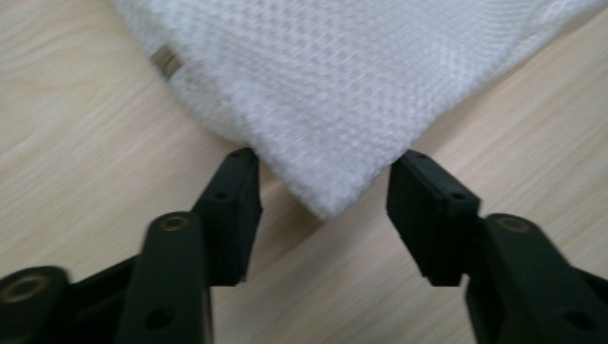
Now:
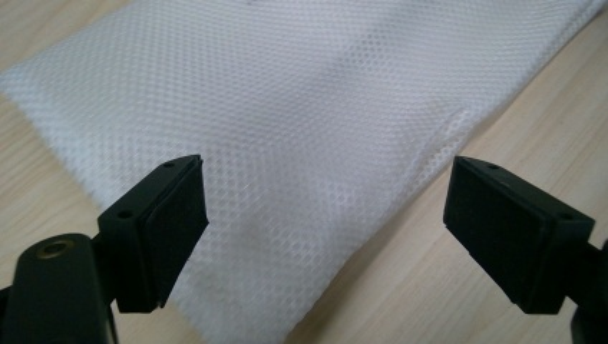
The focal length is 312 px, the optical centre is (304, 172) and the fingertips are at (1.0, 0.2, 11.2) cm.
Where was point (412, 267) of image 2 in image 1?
[466, 163]
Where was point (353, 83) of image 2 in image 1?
out of view
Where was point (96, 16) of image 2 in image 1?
out of view
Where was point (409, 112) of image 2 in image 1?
out of view
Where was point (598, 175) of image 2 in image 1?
out of view
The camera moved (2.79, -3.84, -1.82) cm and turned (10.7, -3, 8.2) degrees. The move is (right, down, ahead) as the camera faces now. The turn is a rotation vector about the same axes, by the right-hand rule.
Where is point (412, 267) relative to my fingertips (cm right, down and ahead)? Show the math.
In image 1: (466, 163)
Lens distortion: small
Corrected for the turn = (466, 163) rotated by (-10.7, 3, -8.2) degrees = (489, 197)
Disparity in x = 489 − 412 = 77 px
Pixels from centre = 489 − 304 = 185 px
Depth = (focal length × move right − pixels from centre × move ahead) ÷ disparity = (312 × 2.79 − 185 × (-1.82)) ÷ 77 = (870.48 − (-336.7)) ÷ 77 = 1207.18 ÷ 77 = 15.7 cm
Right of the camera = (x − centre x) × depth ÷ focal length = (412 − 304) × 15.7 ÷ 312 = 5.4 cm
Down from the camera = (y − centre y) × depth ÷ focal length = (267 − 172) × 15.7 ÷ 312 = 4.8 cm
From the fingertips = (right, down, depth) − fingertips = (5.4, 4.8, 15.7) − (1.0, 0.2, 11.2) = (4.4, 4.6, 4.5) cm
Would the fingertips close on that exact spot? no
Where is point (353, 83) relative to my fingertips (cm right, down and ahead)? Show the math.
In image 1: out of view, so can't triangulate
Depth by eye ≈ 18.7 cm
Right of the camera = (x − centre x) × depth ÷ focal length = (353 − 304) × 18.7 ÷ 312 = 2.9 cm
Down from the camera = (y − centre y) × depth ÷ focal length = (83 − 172) × 18.7 ÷ 312 = -5.3 cm
From the fingertips = (right, down, depth) − fingertips = (2.9, -5.3, 18.7) − (1.0, 0.2, 11.2) = (1.9, -5.5, 7.5) cm
Would the fingertips close on that exact spot? no
